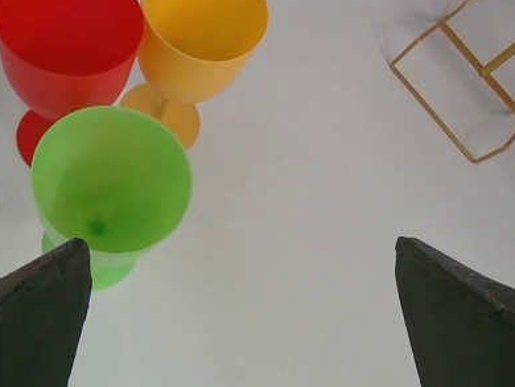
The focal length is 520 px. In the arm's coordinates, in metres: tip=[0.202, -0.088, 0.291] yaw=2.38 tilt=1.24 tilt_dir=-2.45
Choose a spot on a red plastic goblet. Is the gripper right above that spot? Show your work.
Red plastic goblet: pixel (68, 21)
Spot straight below the gripper: (128, 328)
Offset right in the image ~ -0.066 m
Offset up in the image ~ 0.183 m
Image right, in the arm's axes = (cos(yaw), sin(yaw)) = (cos(2.38), sin(2.38)) = (-0.724, 0.690)
Image up, in the arm's axes = (-sin(yaw), cos(yaw)) = (-0.690, -0.724)
Move = offset right * image right + offset up * image up = -0.066 * (-0.724, 0.690) + 0.183 * (-0.690, -0.724) = (-0.078, -0.178) m
Target = tip + move = (0.202, -0.088) + (-0.078, -0.178) = (0.124, -0.266) m
Distance to move = sqrt((-0.078)**2 + (-0.178)**2) = 0.194 m
Lined up (within 0.02 m)? 0.194 >= 0.02, so no
